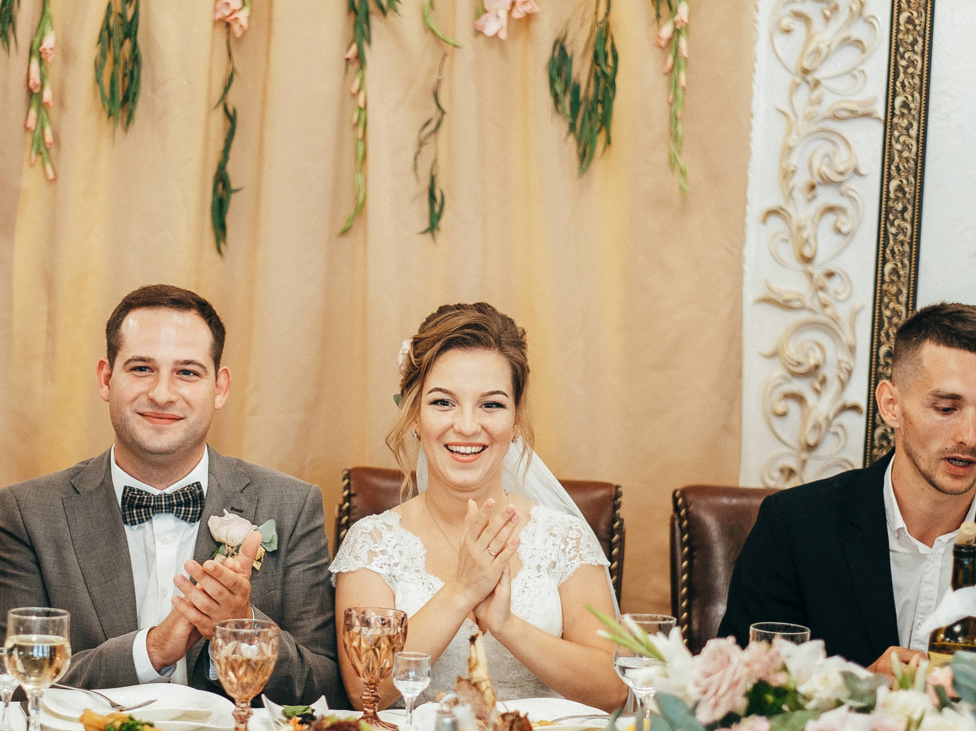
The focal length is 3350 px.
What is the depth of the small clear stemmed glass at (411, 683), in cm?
430.0
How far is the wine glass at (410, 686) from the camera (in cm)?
430.0
